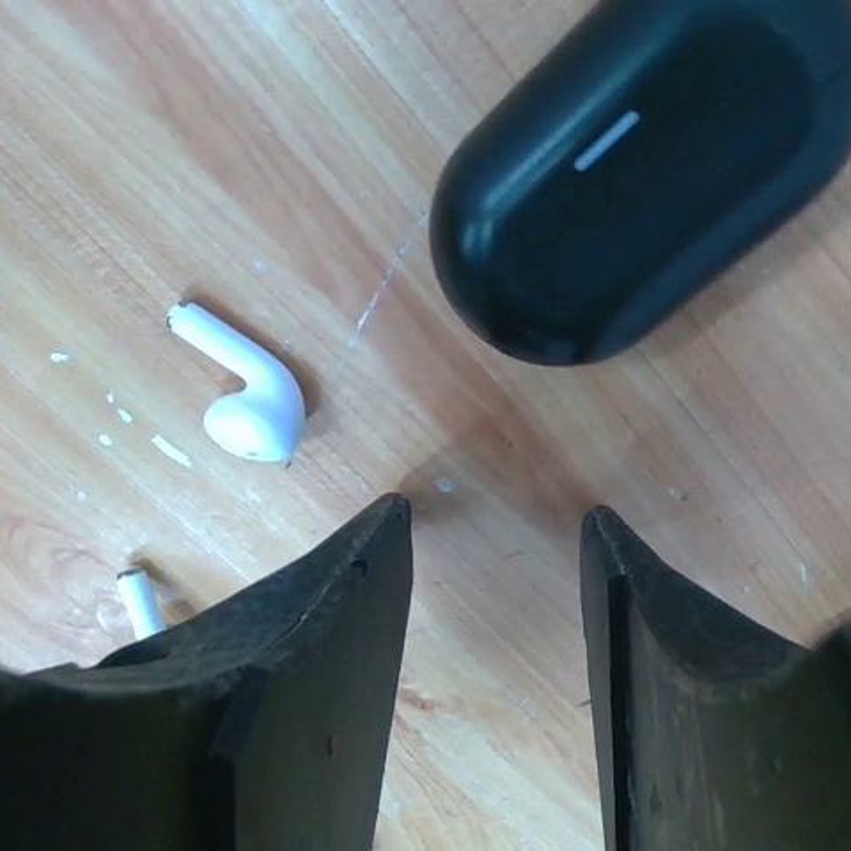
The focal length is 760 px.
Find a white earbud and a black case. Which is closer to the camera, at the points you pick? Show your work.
White earbud: pixel (252, 417), depth ~ 13.4 cm
Black case: pixel (674, 132), depth ~ 9.6 cm
Compare the depths: 9.6 < 13.4
Answer: black case
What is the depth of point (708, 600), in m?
0.093
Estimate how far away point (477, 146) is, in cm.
10.5
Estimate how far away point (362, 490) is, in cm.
15.1
